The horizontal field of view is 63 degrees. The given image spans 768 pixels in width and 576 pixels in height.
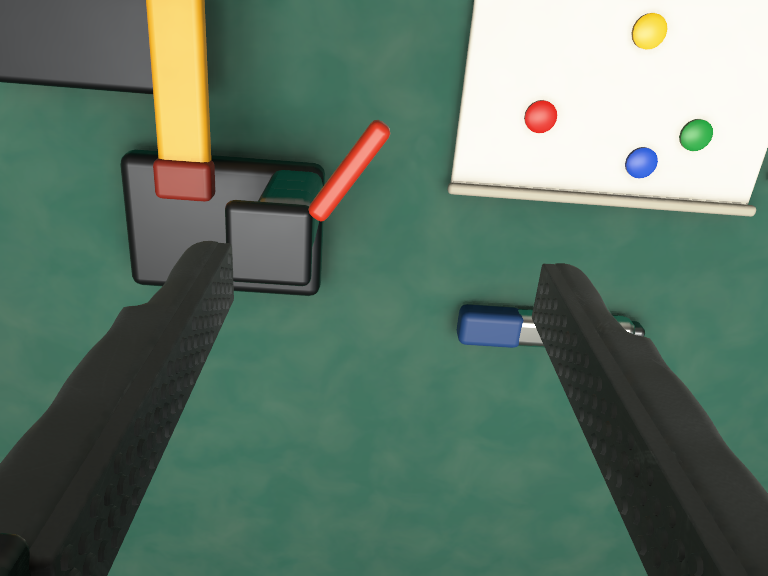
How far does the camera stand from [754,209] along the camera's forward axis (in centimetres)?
45.2

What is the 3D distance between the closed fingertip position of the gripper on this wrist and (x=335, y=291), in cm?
33.0

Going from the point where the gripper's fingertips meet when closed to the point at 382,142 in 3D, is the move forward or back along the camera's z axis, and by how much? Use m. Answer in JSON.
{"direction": "forward", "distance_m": 0.137}

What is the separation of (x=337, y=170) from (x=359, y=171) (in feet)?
0.037

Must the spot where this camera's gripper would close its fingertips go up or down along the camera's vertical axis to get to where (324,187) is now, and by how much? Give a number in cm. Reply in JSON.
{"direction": "up", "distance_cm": 4.9}

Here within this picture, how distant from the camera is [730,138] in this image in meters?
0.438

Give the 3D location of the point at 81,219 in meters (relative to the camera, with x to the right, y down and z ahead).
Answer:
(-0.226, -0.051, 0.468)

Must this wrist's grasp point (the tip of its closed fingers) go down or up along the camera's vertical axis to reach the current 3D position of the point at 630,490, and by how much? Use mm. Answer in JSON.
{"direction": "down", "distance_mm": 36}

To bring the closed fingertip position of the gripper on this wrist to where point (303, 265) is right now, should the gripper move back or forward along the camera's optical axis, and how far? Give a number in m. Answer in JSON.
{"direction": "forward", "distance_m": 0.198}

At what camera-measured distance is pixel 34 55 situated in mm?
394

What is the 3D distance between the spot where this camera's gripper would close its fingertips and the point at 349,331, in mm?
347

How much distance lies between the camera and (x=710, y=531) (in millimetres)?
85

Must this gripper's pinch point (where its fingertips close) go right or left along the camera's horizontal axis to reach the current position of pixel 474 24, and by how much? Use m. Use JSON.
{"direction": "right", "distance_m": 0.058}

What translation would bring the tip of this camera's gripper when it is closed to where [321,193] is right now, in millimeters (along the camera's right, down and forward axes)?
(-32, -46, 149)

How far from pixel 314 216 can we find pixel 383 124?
5.8 centimetres

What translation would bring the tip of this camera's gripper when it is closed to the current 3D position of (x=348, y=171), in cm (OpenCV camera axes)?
(-1.8, -5.6, 14.2)

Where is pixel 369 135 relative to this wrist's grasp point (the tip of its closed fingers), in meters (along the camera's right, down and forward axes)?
(-0.008, -0.072, 0.135)

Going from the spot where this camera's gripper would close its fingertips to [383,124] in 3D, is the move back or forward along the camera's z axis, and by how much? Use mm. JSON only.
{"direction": "forward", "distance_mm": 136}

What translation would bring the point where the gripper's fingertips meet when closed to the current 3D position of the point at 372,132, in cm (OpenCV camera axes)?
(-0.6, -7.3, 13.5)
